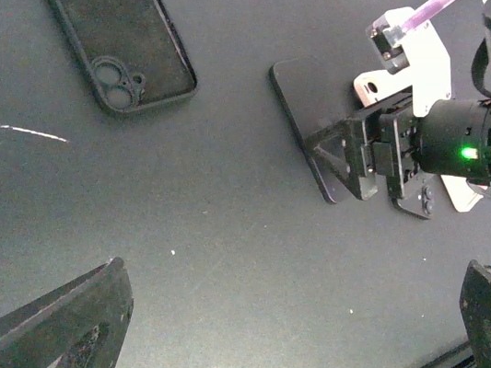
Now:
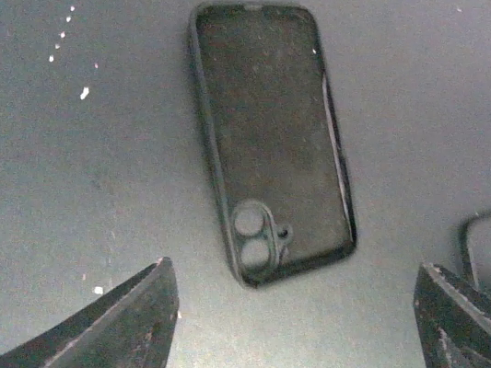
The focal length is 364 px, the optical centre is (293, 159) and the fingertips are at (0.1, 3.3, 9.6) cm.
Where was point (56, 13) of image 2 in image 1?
out of view
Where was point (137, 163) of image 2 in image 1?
out of view
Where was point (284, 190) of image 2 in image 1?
[131, 50]
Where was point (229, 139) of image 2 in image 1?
[75, 12]
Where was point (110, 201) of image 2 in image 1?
out of view
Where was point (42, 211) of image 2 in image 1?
out of view
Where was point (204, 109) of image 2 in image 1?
out of view
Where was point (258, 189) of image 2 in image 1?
[110, 49]
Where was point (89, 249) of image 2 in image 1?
out of view
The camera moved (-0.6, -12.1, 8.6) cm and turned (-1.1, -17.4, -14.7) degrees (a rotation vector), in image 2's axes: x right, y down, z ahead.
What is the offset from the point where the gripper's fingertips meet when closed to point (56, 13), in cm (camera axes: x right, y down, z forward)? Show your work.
Match in image 1: out of view, so can't triangulate
Estimated depth ≈ 16.9 cm
Right of the camera ≈ -11.2 cm
Down from the camera ≈ -6.9 cm
From the fingertips = (right, down, depth) − fingertips = (-11.2, -6.9, 16.9) − (0.1, 3.3, 9.6) = (-11.3, -10.2, 7.3) cm
Would the fingertips close on that exact spot? no
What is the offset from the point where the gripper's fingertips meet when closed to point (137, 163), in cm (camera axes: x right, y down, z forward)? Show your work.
Match in image 1: out of view, so can't triangulate
Estimated depth ≈ 17.5 cm
Right of the camera = (x − centre x) × depth / focal length = (137 − 293) × 17.5 / 364 = -7.5 cm
Down from the camera = (y − centre y) × depth / focal length = (163 − 159) × 17.5 / 364 = 0.2 cm
From the fingertips = (right, down, depth) − fingertips = (-7.5, 0.2, 17.5) − (0.1, 3.3, 9.6) = (-7.6, -3.1, 7.9) cm
Would the fingertips close on that exact spot? no
